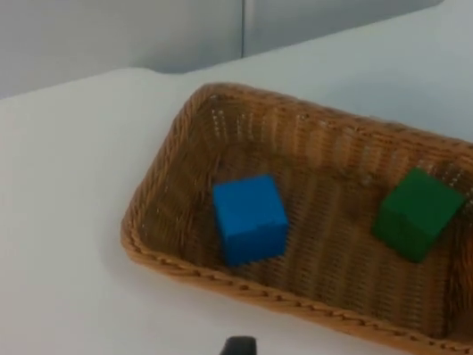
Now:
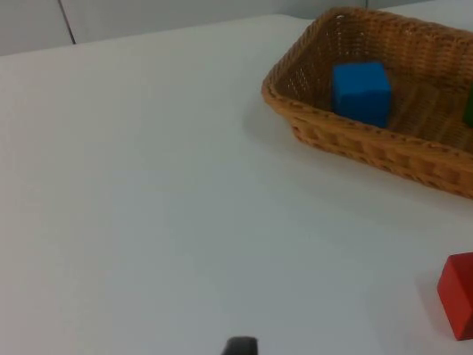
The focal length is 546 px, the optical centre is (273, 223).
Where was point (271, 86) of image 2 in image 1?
[134, 234]
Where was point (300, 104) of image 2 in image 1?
[174, 262]
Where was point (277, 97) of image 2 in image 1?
[144, 252]
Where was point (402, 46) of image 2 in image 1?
[293, 134]
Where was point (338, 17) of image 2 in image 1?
[212, 97]
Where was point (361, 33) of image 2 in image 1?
[242, 116]
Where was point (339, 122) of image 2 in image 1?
[228, 286]
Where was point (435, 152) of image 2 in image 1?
[350, 326]
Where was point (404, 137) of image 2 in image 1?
[311, 304]
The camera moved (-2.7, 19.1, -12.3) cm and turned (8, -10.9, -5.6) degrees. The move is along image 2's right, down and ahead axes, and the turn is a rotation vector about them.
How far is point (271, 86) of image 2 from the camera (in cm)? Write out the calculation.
Same point in image 1: (134, 234)
Lens distortion: small
Without the rotation = (134, 234) rotated by (-8, 10.9, 5.6) degrees = (236, 301)
Disparity in y = 301 - 86 = 215 px
Pixels from centre = 301 - 223 = 78 px
Depth = (focal length * move down - pixels from centre * move ahead) / disparity = (546 * 19.1 - 78 * (-12.3)) / 215 = (10428.6 - (-959.4)) / 215 = 11388 / 215 = 53.0 cm
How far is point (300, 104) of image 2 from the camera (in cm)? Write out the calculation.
Same point in image 1: (174, 262)
Lens distortion: small
Without the rotation = (174, 262) rotated by (-8, 10.9, 5.6) degrees = (271, 334)
Disparity in y = 334 - 104 = 230 px
Pixels from centre = 334 - 223 = 111 px
Depth = (focal length * move down - pixels from centre * move ahead) / disparity = (546 * 19.1 - 111 * (-12.3)) / 230 = (10428.6 - (-1365.3)) / 230 = 11793.9 / 230 = 51.3 cm
